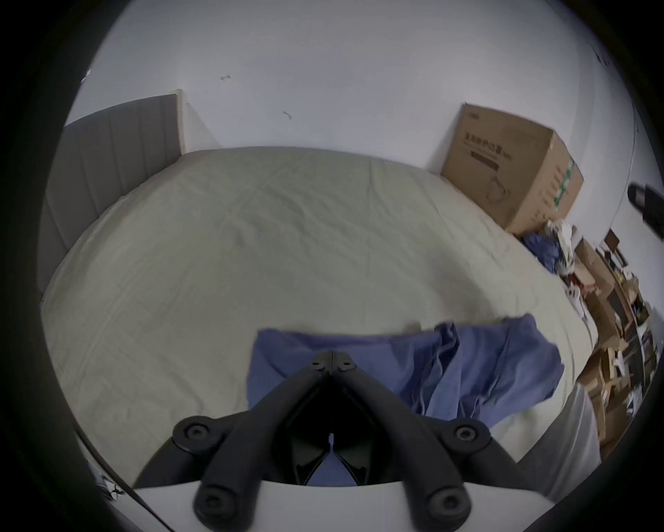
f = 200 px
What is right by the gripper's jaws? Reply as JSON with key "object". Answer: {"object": "blue fabric"}
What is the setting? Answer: It is a room with a bed covered by a pale sheet, next to a white wall.
From where this photo was taken, how far away is the blue cloth at (467, 364) (centimeters)? Just the number. Answer: 17.7
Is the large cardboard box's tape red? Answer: No, it's green.
